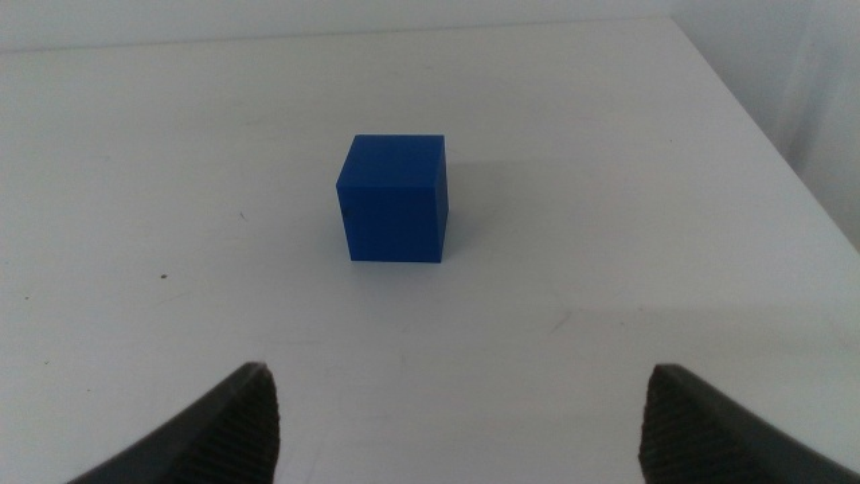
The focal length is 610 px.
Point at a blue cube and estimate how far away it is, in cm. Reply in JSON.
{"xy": [393, 182], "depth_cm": 30.7}
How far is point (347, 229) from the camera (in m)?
0.326
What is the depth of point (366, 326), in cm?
29.9
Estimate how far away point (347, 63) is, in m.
0.557
